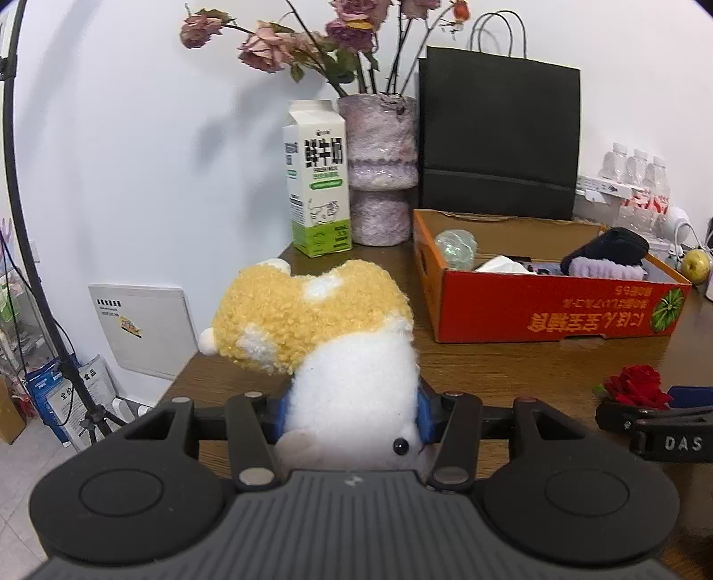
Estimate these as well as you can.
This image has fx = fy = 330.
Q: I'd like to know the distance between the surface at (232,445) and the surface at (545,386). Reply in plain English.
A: 249 millimetres or so.
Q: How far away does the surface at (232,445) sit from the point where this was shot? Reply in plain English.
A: Roughly 71 millimetres from the viewpoint.
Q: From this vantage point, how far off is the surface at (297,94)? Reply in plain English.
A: About 536 millimetres from the camera.
